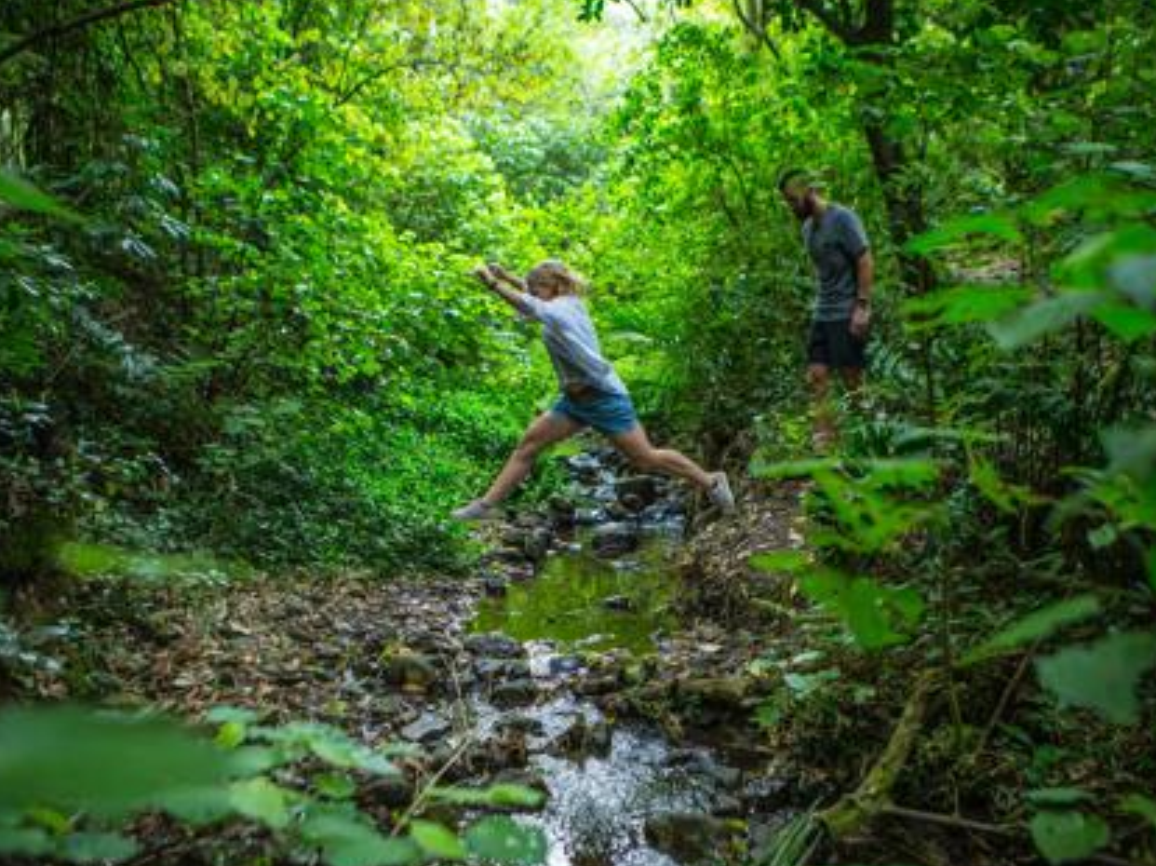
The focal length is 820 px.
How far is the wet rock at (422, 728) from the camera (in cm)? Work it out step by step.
Edge pixels: (407, 741), (445, 715)
Real size ~ 17.6 cm
Size in the image = sqrt((445 - 407)**2 + (741 - 715)**2) = 46 px
Distance from the camera = focal length * real size / size in the image = 820 * 17.6 / 46 = 313.7 cm
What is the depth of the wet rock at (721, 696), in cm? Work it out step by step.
Edge pixels: (677, 693), (756, 697)
Real size ~ 31.5 cm
Size in the image = sqrt((756 - 677)**2 + (697 - 693)**2) = 79 px
Distance from the camera = focal length * real size / size in the image = 820 * 31.5 / 79 = 327.0 cm
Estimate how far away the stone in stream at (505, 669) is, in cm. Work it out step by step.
Edge pixels: (474, 669), (529, 669)
Real size ~ 25.3 cm
Size in the image = 529 - 474 = 55 px
Distance from the camera = focal length * real size / size in the image = 820 * 25.3 / 55 = 377.2 cm
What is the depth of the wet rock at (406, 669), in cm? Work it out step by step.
Edge pixels: (382, 669), (438, 669)
Real size ~ 24.8 cm
Size in the image = 438 - 382 = 56 px
Distance from the camera = focal length * real size / size in the image = 820 * 24.8 / 56 = 363.1 cm
